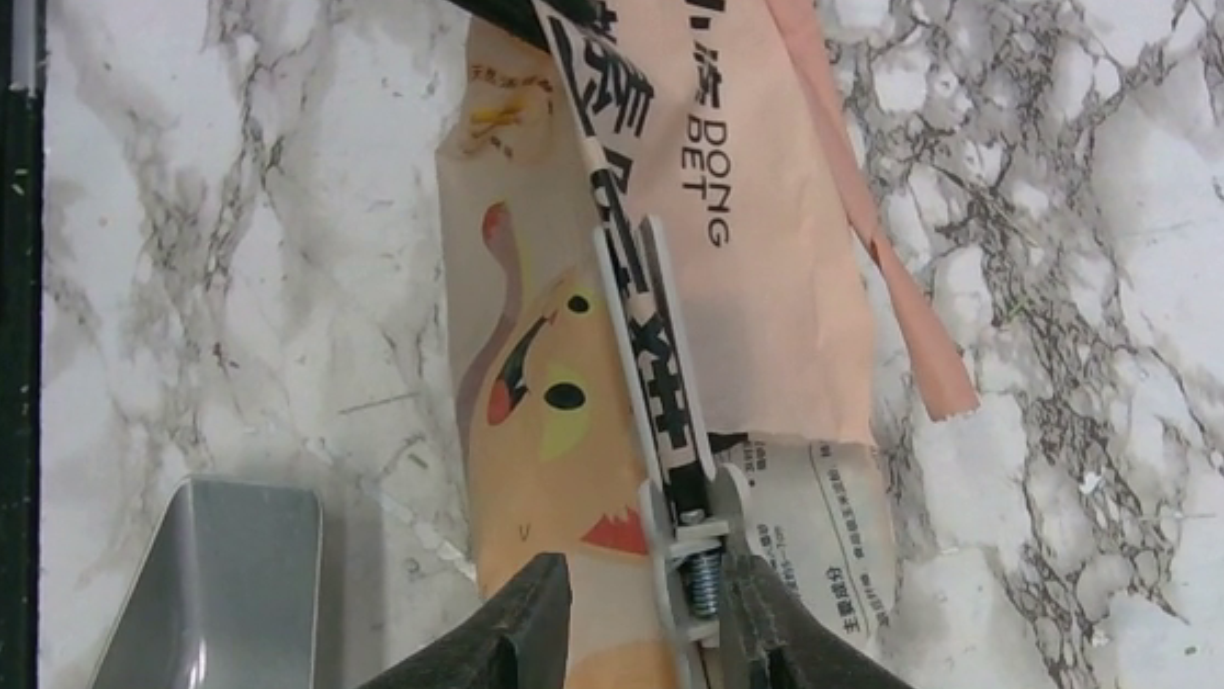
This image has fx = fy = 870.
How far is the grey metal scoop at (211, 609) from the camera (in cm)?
28.7
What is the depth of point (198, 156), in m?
0.356
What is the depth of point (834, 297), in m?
0.234
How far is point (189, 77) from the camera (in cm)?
36.3
